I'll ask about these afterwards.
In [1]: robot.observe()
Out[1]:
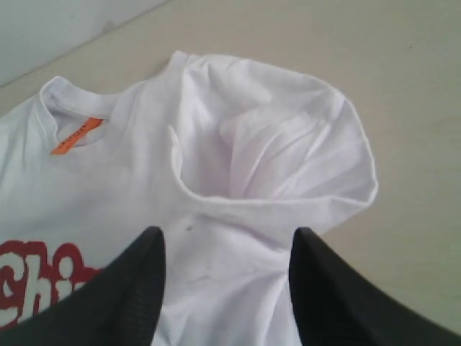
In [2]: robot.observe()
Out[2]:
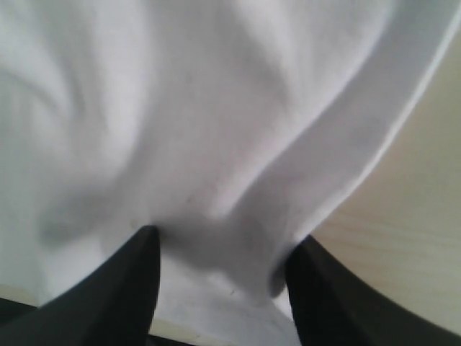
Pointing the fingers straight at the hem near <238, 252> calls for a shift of 0.4 centimeters right and 0.3 centimeters down.
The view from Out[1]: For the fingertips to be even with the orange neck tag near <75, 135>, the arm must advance 21.2 centimeters.
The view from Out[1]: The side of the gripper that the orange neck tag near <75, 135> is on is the left.
